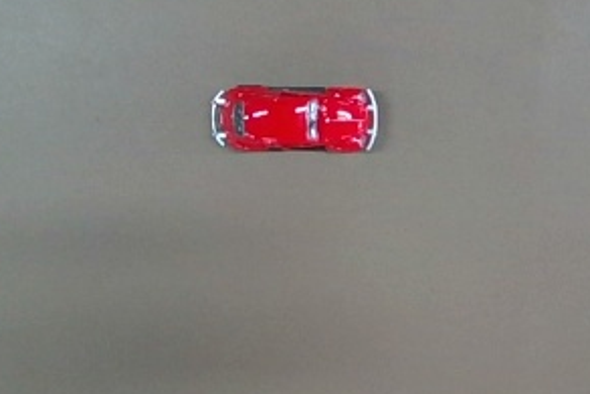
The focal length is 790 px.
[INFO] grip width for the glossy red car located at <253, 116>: 4.2 centimetres
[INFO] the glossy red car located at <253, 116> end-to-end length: 11.8 centimetres
